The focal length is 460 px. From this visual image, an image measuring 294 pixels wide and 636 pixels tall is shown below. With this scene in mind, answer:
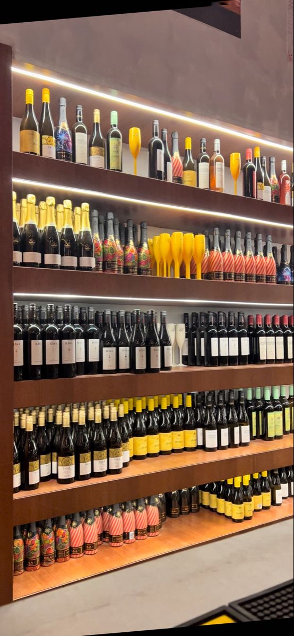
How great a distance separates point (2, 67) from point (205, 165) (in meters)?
1.03

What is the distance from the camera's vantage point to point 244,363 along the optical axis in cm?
227

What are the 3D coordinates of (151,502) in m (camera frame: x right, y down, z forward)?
(0.02, 0.81, 2.03)

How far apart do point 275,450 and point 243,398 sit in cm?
30

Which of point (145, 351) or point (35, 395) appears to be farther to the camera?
point (145, 351)

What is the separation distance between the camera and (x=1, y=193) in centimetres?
148

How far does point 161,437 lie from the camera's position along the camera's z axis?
2.08 metres

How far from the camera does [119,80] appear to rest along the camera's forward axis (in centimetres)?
174

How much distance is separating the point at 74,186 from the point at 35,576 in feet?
4.66

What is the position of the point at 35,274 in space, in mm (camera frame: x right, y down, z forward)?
(-383, -148, 1576)

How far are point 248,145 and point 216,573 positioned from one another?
2.01 m

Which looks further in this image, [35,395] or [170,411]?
[170,411]

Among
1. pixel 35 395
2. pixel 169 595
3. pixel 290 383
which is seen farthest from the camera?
pixel 290 383

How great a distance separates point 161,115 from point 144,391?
1.16m

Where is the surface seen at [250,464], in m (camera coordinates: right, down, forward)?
(0.48, 0.68, 2.13)

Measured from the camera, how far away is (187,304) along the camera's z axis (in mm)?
2281

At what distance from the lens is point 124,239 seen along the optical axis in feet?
6.55

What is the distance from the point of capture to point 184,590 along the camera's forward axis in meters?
1.90

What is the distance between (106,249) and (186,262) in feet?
1.34

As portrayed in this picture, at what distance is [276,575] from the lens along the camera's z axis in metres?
2.10

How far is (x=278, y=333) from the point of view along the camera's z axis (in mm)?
2445

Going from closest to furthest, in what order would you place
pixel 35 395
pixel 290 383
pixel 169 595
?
pixel 35 395
pixel 169 595
pixel 290 383
